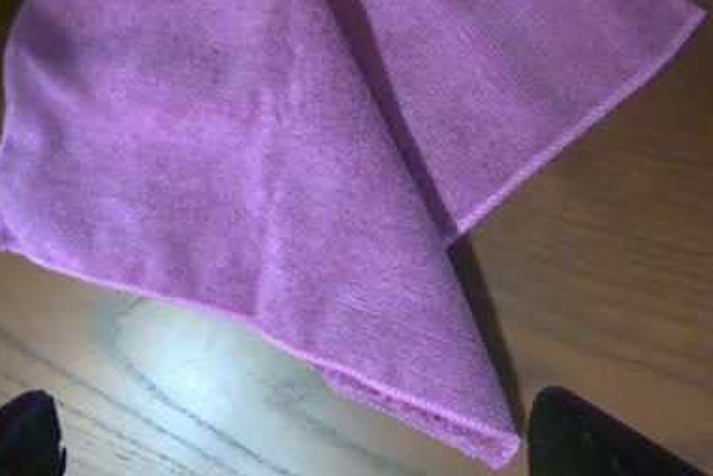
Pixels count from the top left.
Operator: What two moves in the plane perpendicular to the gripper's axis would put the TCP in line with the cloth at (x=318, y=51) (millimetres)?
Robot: It's 12 mm right and 29 mm up in the gripper's frame.
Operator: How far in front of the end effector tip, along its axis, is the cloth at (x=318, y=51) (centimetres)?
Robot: About 17.1 cm along the axis.
